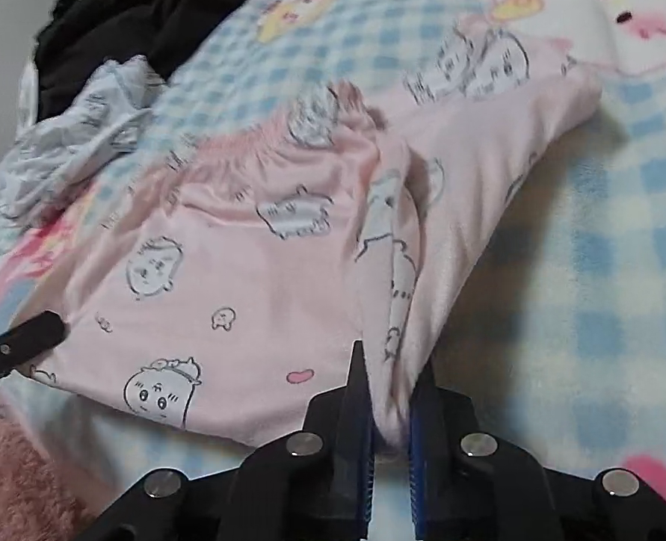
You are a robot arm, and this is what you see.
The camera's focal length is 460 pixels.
lens-to-pixel x=122, y=133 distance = 15.5 in
more distant: pixel x=599, y=366 or pixel x=117, y=2 = pixel x=117, y=2
camera-to-pixel x=39, y=183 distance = 16.2 in
pixel x=251, y=265 vs pixel x=165, y=400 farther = pixel x=251, y=265
